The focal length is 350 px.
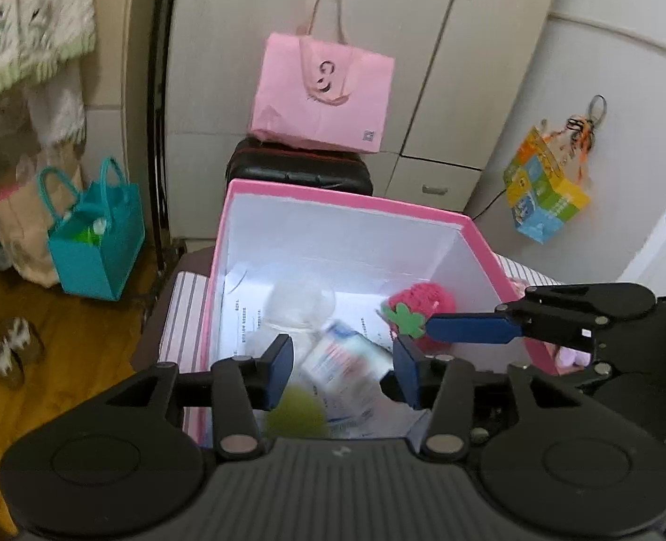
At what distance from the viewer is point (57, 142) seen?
73.8 centimetres

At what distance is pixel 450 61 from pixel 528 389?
39.87 inches

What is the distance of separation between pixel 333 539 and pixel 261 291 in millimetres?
278

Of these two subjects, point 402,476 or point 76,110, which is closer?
point 402,476

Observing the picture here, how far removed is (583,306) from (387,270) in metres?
0.186

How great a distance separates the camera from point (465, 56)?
0.820 metres

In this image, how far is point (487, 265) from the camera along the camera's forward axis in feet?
0.857

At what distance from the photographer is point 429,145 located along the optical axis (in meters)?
1.026

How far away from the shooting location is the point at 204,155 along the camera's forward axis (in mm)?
904

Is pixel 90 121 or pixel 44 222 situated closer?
pixel 44 222

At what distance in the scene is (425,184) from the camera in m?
1.133

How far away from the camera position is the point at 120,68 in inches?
29.39

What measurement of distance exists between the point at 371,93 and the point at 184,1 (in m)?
0.521

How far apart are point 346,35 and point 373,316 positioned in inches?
29.76

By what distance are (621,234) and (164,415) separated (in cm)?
88.4

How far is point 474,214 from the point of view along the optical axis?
4.044 ft

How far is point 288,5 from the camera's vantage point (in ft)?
2.165

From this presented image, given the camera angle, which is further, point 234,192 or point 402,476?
point 234,192

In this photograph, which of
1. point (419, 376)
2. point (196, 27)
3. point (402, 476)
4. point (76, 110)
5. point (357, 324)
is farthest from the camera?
point (76, 110)

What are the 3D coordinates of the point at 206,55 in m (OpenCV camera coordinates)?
(-0.316, -0.526, 0.708)

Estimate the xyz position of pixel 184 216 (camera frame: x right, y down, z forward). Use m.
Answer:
(-0.467, -0.168, 1.030)

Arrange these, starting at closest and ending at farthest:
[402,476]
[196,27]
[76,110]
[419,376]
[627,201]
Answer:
1. [402,476]
2. [419,376]
3. [627,201]
4. [196,27]
5. [76,110]

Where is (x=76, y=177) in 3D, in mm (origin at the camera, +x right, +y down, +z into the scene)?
(-755, -265, 805)
